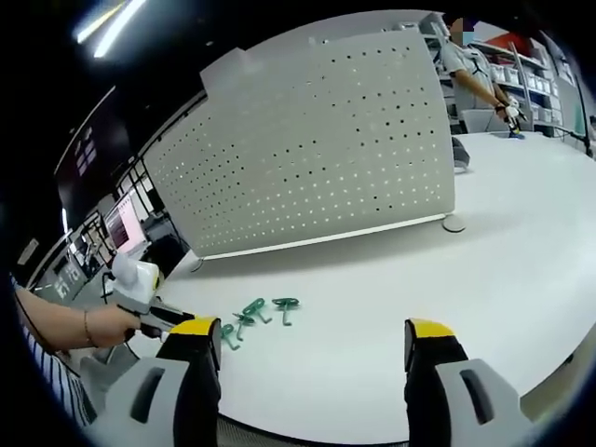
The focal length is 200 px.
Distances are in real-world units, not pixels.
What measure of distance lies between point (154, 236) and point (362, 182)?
10.439 feet

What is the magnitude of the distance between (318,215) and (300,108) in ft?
0.684

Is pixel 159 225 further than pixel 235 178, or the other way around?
pixel 159 225

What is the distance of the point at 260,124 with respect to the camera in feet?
1.013

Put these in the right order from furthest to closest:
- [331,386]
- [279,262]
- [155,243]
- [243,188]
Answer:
[155,243], [279,262], [243,188], [331,386]

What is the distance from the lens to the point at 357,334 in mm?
221

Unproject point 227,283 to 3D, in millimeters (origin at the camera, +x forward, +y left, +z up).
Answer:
(412, 189, -127)

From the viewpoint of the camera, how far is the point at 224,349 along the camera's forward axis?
0.840ft

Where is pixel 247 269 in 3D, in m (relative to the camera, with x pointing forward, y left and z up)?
(0.436, 0.146, -0.096)

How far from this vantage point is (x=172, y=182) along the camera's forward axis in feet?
1.364

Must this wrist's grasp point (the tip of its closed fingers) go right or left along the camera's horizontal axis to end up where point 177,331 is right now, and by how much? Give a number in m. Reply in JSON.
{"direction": "left", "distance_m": 0.081}

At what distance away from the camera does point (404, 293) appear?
24.6cm

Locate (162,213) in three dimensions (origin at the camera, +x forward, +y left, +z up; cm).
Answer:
(233.7, 220.9, 21.8)

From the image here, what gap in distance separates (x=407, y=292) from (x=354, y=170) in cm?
21.9

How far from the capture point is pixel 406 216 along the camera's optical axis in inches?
14.08

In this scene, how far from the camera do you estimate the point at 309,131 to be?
0.305 metres

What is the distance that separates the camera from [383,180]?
328 mm

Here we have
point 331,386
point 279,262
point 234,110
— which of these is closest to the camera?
point 331,386

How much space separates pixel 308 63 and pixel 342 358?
428 millimetres

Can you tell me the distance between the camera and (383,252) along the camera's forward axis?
13.10 inches

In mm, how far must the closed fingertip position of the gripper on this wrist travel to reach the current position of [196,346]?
88

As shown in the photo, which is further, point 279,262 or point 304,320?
point 279,262

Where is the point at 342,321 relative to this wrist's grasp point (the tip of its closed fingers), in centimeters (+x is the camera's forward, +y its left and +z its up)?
(11.9, -3.3, -7.3)

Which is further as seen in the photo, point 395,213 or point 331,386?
point 395,213

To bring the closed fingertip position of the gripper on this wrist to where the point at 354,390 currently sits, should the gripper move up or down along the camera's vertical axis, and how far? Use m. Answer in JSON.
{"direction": "down", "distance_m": 0.124}

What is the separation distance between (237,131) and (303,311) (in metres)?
0.337

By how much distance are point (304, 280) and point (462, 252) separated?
0.281 m
